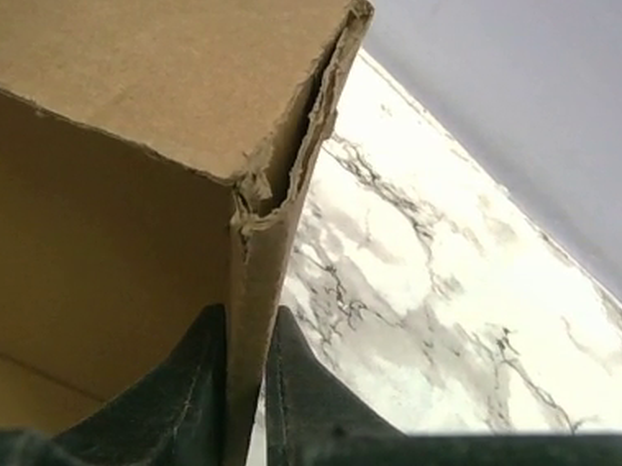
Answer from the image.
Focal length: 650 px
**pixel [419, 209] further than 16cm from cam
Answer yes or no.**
Yes

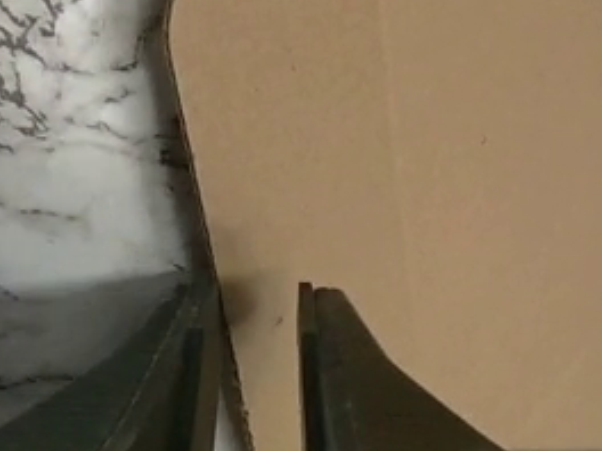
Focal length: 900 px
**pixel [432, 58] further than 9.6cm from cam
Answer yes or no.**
Yes

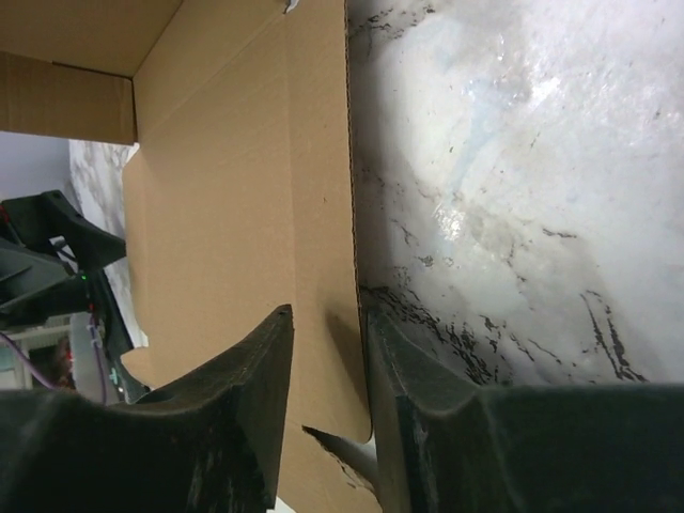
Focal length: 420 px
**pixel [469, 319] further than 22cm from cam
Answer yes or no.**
No

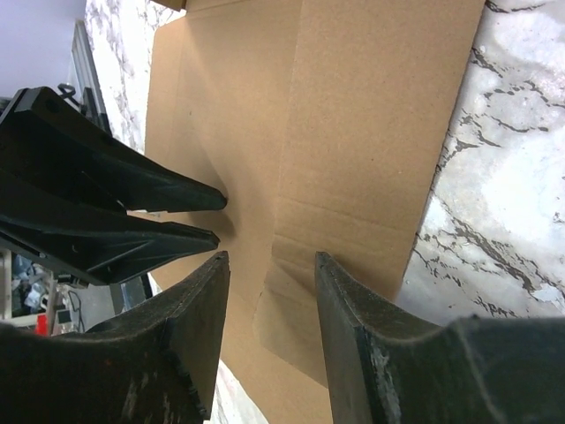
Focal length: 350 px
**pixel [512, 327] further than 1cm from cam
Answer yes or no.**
Yes

